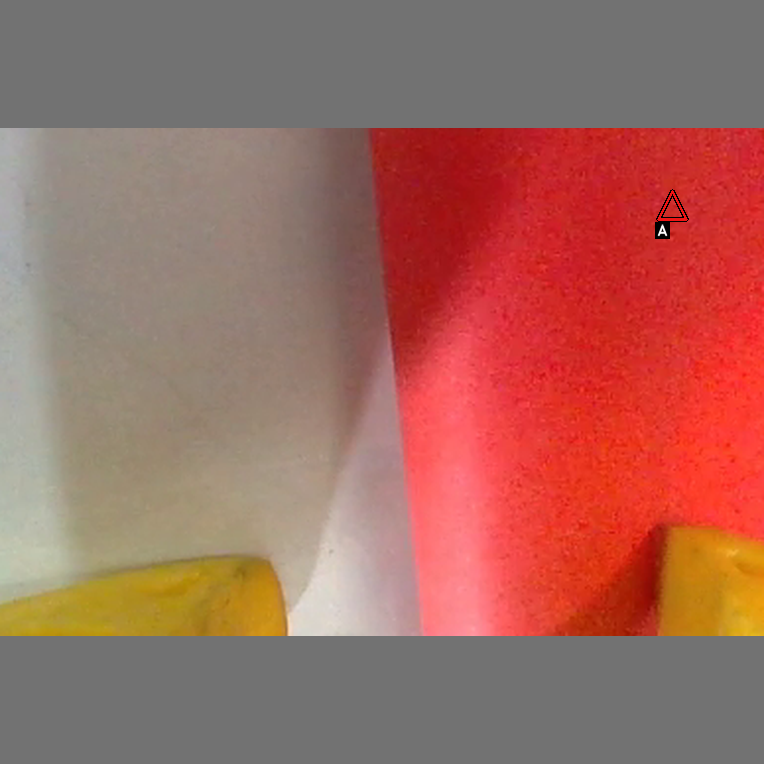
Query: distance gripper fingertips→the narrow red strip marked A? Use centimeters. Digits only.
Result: 5.0
